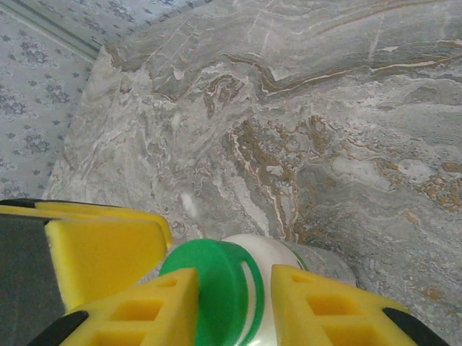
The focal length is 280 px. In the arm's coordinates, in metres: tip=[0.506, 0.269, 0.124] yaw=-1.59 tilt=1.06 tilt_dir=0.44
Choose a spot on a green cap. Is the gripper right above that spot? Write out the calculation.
Green cap: pixel (217, 261)
Spot straight below the gripper: (235, 279)
Offset right in the picture: about -0.003 m
Offset up in the picture: about 0.006 m
Picture right, in the arm's axes = (cos(yaw), sin(yaw)) = (cos(-1.59), sin(-1.59)) = (-0.019, -1.000)
Picture up, in the arm's axes = (-sin(yaw), cos(yaw)) = (1.000, -0.019)
Move = offset right * picture right + offset up * picture up = -0.003 * (-0.019, -1.000) + 0.006 * (1.000, -0.019) = (0.006, 0.003) m
Target = tip + move = (0.506, 0.269) + (0.006, 0.003) = (0.512, 0.272) m
Distance to move = sqrt(0.006^2 + 0.003^2) = 0.007 m
Lined up (within 0.02 m)? 0.007 < 0.02, so yes
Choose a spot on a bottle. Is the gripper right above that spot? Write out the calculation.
Bottle: pixel (233, 266)
Spot straight below the gripper: (235, 279)
Offset right in the picture: about 0.003 m
Offset up in the picture: about 0.004 m
Picture right, in the arm's axes = (cos(yaw), sin(yaw)) = (cos(-1.59), sin(-1.59)) = (-0.019, -1.000)
Picture up, in the arm's axes = (-sin(yaw), cos(yaw)) = (1.000, -0.019)
Move = offset right * picture right + offset up * picture up = 0.003 * (-0.019, -1.000) + 0.004 * (1.000, -0.019) = (0.004, -0.003) m
Target = tip + move = (0.506, 0.269) + (0.004, -0.003) = (0.510, 0.266) m
Distance to move = sqrt(0.004^2 + (-0.003)^2) = 0.005 m
Lined up (within 0.02 m)? 0.005 < 0.02, so yes
